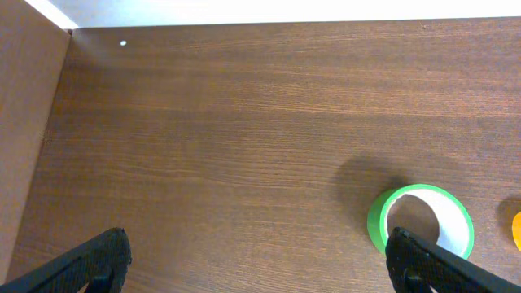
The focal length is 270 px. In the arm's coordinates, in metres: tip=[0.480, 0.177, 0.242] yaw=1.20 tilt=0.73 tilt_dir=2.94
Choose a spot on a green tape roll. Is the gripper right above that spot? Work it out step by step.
Green tape roll: at (457, 228)
Where the gripper would land: (288, 224)
Gap right in the picture ≈ 0.180 m
Gap up in the picture ≈ -0.001 m
Picture right, in the arm's axes = (cos(yaw), sin(yaw)) = (cos(1.20), sin(1.20)) = (0.362, 0.932)
Picture up, in the arm's axes = (-sin(yaw), cos(yaw)) = (-0.932, 0.362)
Move = gap right * picture right + gap up * picture up = 0.180 * (0.362, 0.932) + (-0.001) * (-0.932, 0.362) = (0.066, 0.167) m
Goal = tip + move = (0.480, 0.177) + (0.066, 0.167) = (0.546, 0.344) m
Distance to move = sqrt(0.066^2 + 0.167^2) = 0.180 m
Lined up (within 0.02 m)? 0.180 >= 0.02, so no
